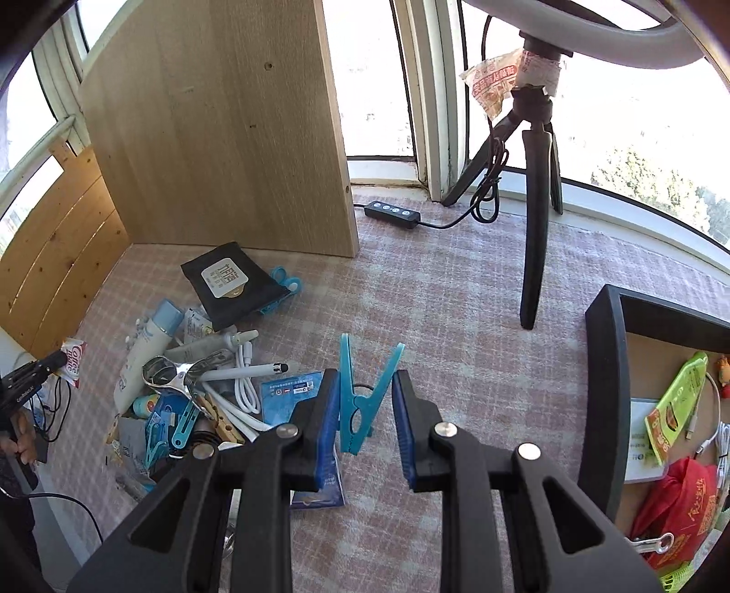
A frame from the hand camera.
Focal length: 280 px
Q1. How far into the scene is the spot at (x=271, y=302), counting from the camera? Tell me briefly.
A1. Along the camera's viewing axis, the spot at (x=271, y=302) is 24.8 cm out.

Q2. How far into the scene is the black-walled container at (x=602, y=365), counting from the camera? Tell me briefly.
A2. Along the camera's viewing axis, the black-walled container at (x=602, y=365) is 15.5 cm out.

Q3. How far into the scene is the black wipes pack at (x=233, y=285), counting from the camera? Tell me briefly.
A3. Along the camera's viewing axis, the black wipes pack at (x=233, y=285) is 25.9 cm out.

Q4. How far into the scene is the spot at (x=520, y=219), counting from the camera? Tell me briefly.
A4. Along the camera's viewing axis, the spot at (x=520, y=219) is 28.3 cm out.

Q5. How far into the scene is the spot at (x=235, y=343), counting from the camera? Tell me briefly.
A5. Along the camera's viewing axis, the spot at (x=235, y=343) is 21.9 cm out.

